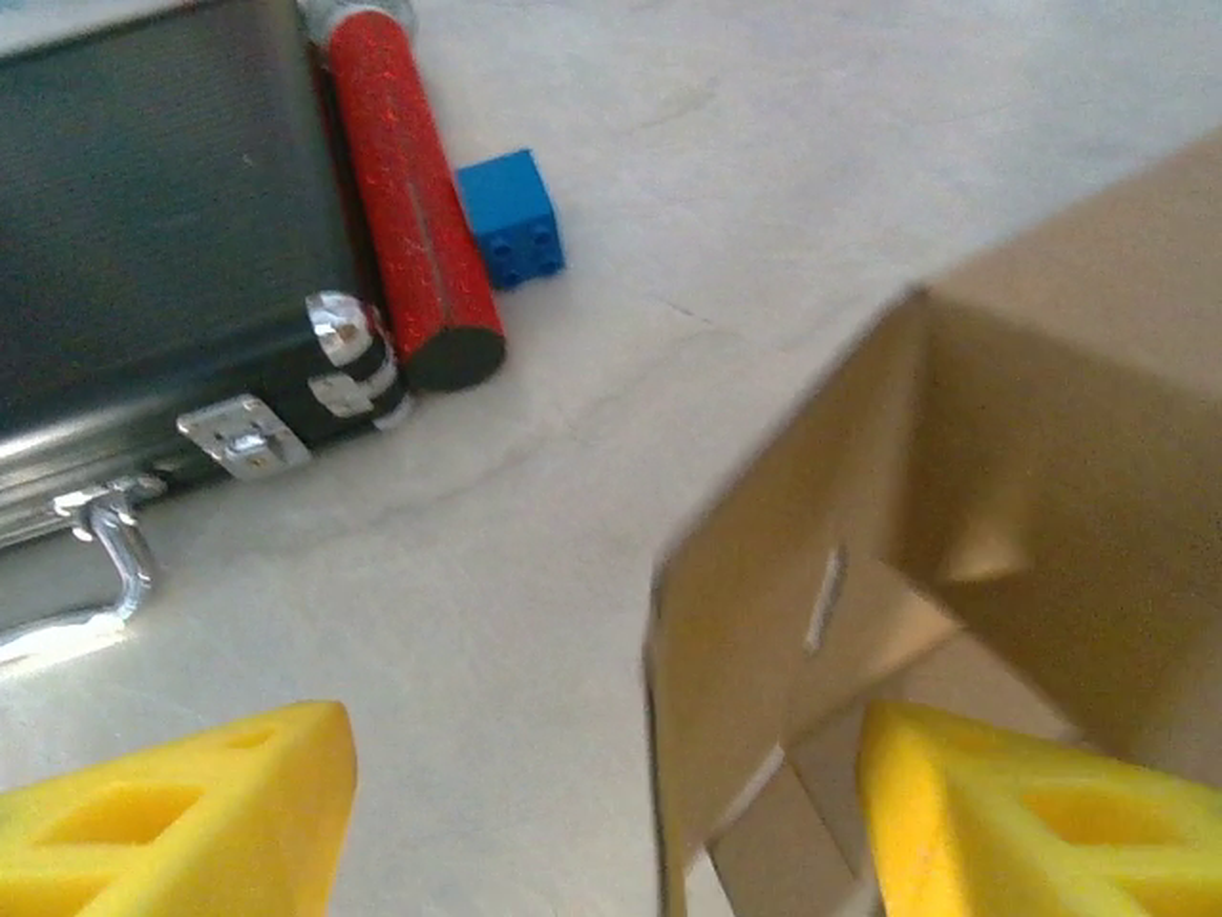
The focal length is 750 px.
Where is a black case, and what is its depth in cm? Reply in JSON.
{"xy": [188, 272], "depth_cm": 23.7}
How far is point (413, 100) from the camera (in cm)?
31.1
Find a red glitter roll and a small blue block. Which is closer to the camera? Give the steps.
Red glitter roll: pixel (447, 329), depth ≈ 25.3 cm
Small blue block: pixel (510, 218), depth ≈ 28.1 cm
Depths: 25.3 < 28.1
Closer: red glitter roll
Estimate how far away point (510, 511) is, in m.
0.260
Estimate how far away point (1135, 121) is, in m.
0.315
